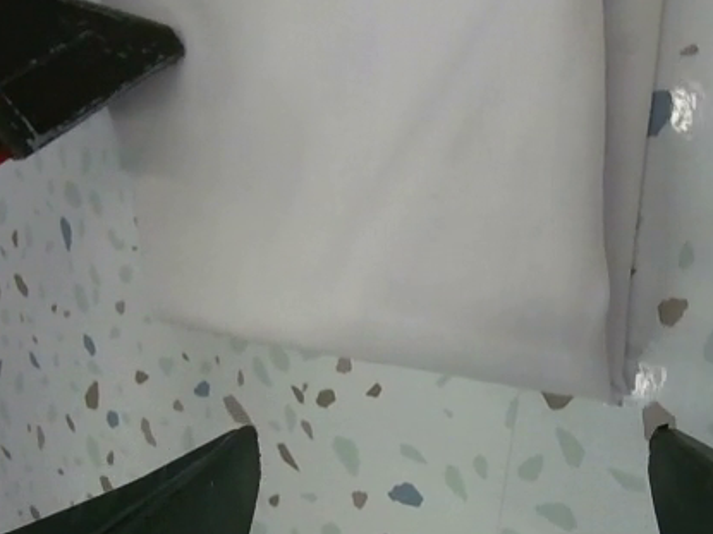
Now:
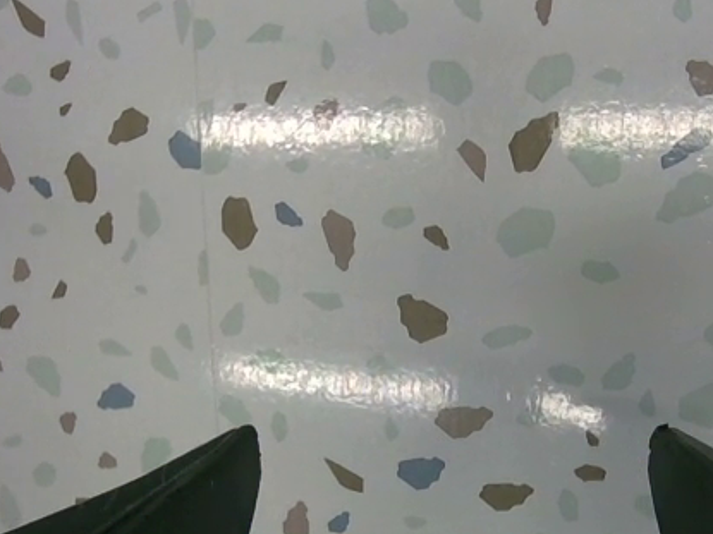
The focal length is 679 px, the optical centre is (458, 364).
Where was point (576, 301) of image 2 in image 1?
out of view
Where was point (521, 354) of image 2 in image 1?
out of view
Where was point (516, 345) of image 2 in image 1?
out of view
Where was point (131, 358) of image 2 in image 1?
[426, 467]
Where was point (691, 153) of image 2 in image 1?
out of view
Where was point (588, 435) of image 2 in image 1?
out of view
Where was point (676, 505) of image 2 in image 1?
on the gripper
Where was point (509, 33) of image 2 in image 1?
out of view
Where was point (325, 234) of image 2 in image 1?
[643, 421]
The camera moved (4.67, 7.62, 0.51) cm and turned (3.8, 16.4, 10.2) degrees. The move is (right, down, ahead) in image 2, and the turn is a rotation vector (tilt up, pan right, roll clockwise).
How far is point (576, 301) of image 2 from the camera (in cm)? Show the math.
Same point in image 1: out of view, so can't triangulate
Estimated depth: about 21.9 cm
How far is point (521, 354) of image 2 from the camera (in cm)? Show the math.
Same point in image 1: out of view, so can't triangulate
Estimated depth: about 22.8 cm
